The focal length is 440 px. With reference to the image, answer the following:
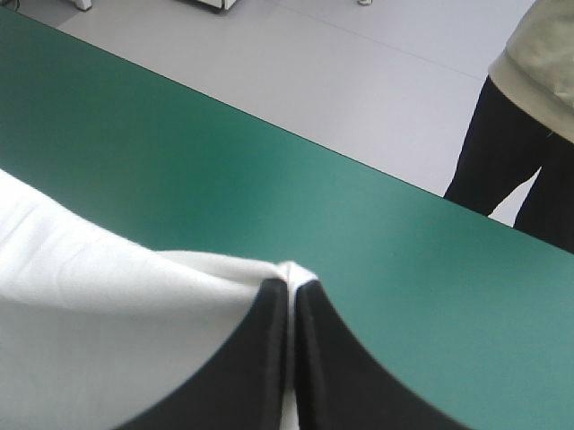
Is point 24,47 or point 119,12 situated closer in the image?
point 24,47

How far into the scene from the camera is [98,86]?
0.750 m

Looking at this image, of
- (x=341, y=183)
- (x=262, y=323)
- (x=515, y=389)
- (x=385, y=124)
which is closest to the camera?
(x=262, y=323)

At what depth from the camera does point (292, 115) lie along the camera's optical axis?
5.850ft

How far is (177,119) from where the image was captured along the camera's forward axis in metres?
0.726

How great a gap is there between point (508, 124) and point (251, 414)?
3.004 ft

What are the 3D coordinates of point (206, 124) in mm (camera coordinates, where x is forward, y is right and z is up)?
(726, -130, 113)

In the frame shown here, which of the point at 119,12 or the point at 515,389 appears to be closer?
the point at 515,389

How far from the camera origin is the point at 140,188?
2.069 ft

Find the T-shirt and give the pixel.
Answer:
(99, 323)

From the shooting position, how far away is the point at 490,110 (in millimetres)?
886

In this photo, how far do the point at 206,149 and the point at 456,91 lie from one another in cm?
163.4

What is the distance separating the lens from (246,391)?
69mm

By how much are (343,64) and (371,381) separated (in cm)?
206.4

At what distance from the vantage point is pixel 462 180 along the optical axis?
1.068 meters

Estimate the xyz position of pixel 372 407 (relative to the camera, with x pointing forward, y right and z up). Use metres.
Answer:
(0.065, 0.013, -0.031)

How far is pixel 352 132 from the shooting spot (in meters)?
1.761

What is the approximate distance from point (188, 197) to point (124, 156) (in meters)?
0.123
